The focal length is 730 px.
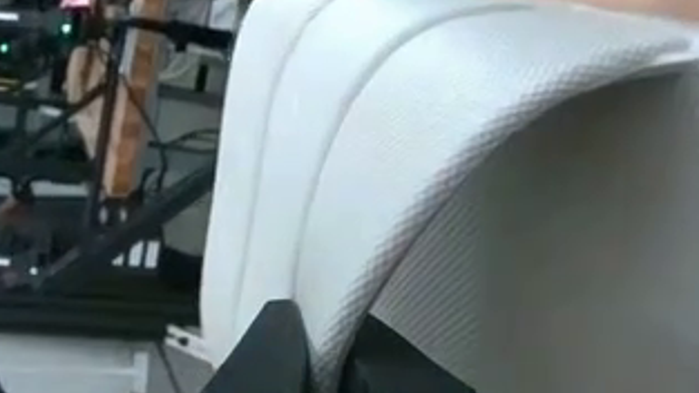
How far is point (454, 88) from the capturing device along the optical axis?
91mm

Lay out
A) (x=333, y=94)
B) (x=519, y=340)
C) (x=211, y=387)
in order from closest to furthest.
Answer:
(x=211, y=387), (x=333, y=94), (x=519, y=340)

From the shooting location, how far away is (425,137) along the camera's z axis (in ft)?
0.29

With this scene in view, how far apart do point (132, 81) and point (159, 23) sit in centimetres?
14.2

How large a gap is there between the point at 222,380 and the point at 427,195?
1.20 inches

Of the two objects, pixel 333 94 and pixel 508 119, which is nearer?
pixel 508 119

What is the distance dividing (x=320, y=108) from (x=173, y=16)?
62.75 inches

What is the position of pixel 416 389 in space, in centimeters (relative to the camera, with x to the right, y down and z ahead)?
(0.7, 2.0, 7.7)

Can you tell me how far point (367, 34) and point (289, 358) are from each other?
5.2cm

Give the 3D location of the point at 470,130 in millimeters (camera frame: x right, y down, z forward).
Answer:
(13, -7, 84)

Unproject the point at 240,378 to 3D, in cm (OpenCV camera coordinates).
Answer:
(-1.2, 2.0, 7.8)

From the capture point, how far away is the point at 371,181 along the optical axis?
0.09 metres

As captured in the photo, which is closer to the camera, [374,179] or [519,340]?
[374,179]

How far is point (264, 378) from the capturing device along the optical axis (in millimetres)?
78

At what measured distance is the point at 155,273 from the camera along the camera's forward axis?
6.023 feet

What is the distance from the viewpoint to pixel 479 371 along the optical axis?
0.14m

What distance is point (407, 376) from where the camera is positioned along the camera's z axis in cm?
8.1

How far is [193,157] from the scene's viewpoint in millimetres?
1755

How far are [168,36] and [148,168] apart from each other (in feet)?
1.03

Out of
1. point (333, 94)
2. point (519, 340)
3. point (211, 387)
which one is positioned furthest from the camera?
point (519, 340)

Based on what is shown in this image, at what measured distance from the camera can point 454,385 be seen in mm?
79
